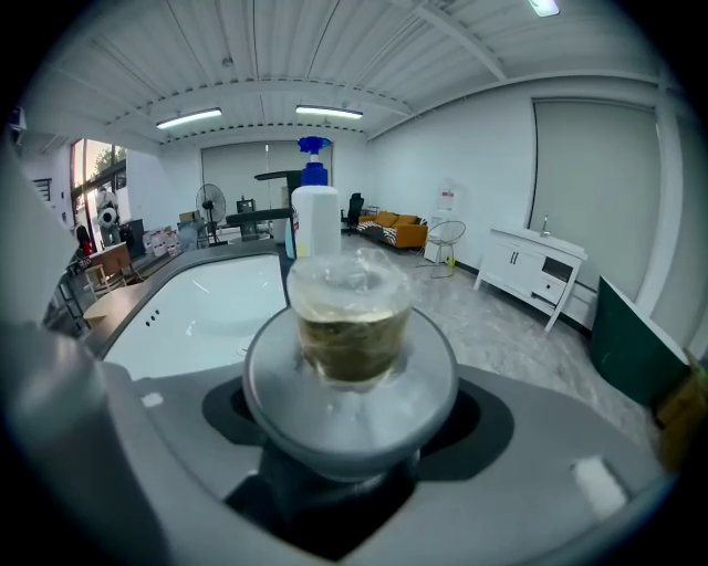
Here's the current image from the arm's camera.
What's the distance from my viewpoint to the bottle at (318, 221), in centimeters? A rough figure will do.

16 cm

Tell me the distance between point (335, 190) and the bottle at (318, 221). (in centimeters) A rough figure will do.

4 cm

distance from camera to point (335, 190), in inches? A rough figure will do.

6 in

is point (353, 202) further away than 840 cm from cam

no

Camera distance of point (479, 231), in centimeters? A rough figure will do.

206 cm

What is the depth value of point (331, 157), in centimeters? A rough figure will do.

418 cm

